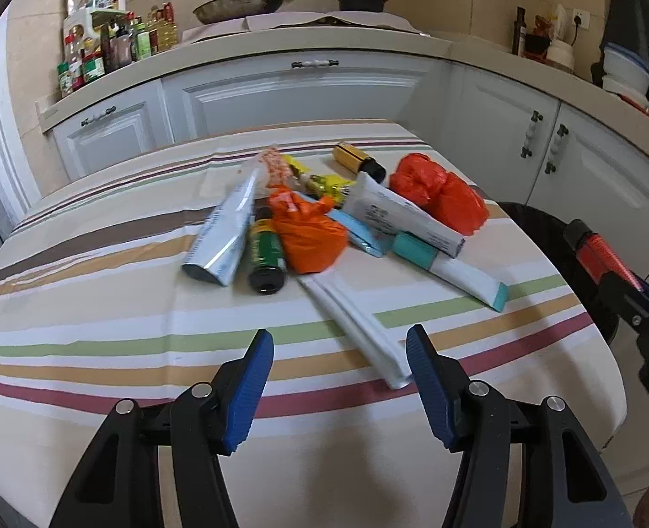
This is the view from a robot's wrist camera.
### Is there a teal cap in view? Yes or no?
Yes

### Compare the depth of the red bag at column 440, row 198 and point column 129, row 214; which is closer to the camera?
The red bag at column 440, row 198

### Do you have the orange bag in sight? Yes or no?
Yes

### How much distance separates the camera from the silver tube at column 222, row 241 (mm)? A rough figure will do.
182 millimetres

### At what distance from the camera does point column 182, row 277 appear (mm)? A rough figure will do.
184 millimetres

